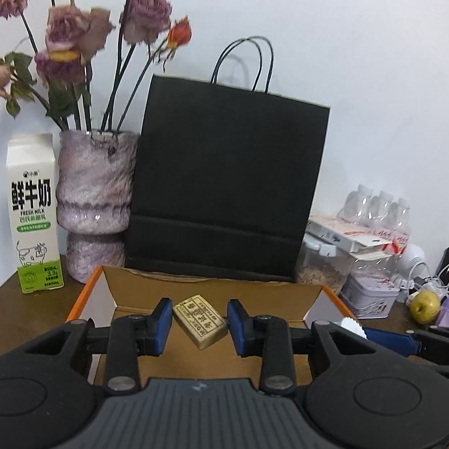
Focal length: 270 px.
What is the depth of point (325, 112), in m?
0.306
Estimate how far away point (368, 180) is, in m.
0.462
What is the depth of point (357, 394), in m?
0.049
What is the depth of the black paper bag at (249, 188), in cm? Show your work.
Real size ≈ 24.7 cm
Endpoints: (135, 169), (312, 199)
Apparent size = sqrt((312 - 135)^2 + (199 - 169)^2) = 180 px
Distance = focal length * real size / apparent size = 270 * 24.7 / 180 = 37.0 cm
